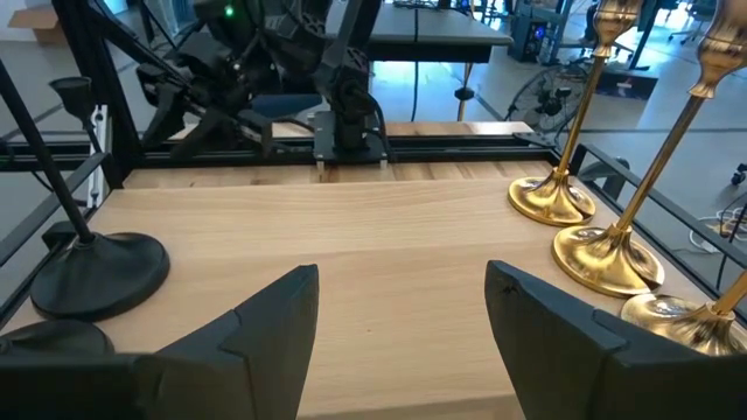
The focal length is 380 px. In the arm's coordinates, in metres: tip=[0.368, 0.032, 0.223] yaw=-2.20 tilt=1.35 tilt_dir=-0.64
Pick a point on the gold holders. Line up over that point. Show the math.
Gold holders: at (607, 257)
Where the gripper would land: below the image
Offset right in the image ≈ 0.145 m
Offset up in the image ≈ 0.105 m
Image right, in the arm's axes = (cos(yaw), sin(yaw)) = (cos(-2.20), sin(-2.20)) = (-0.589, -0.808)
Image up, in the arm's axes = (-sin(yaw), cos(yaw)) = (0.808, -0.589)
Move = offset right * image right + offset up * image up = 0.145 * (-0.589, -0.808) + 0.105 * (0.808, -0.589) = (-0.001, -0.179) m
Goal = tip + move = (0.368, 0.032) + (-0.001, -0.179) = (0.367, -0.147) m
Distance to move = sqrt((-0.001)^2 + (-0.179)^2) = 0.179 m
Lined up already (within 0.02 m)? 0.179 >= 0.02, so no
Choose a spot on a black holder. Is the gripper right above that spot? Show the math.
Black holder: at (100, 274)
Where the gripper would land: below the image
Offset right in the image ≈ -0.158 m
Offset up in the image ≈ 0.073 m
Image right, in the arm's axes = (cos(yaw), sin(yaw)) = (cos(-2.20), sin(-2.20)) = (-0.589, -0.808)
Image up, in the arm's axes = (-sin(yaw), cos(yaw)) = (0.808, -0.589)
Move = offset right * image right + offset up * image up = -0.158 * (-0.589, -0.808) + 0.073 * (0.808, -0.589) = (0.152, 0.085) m
Goal = tip + move = (0.368, 0.032) + (0.152, 0.085) = (0.520, 0.117) m
Distance to move = sqrt(0.152^2 + 0.085^2) = 0.174 m
Lined up (within 0.02 m)? 0.174 >= 0.02, so no
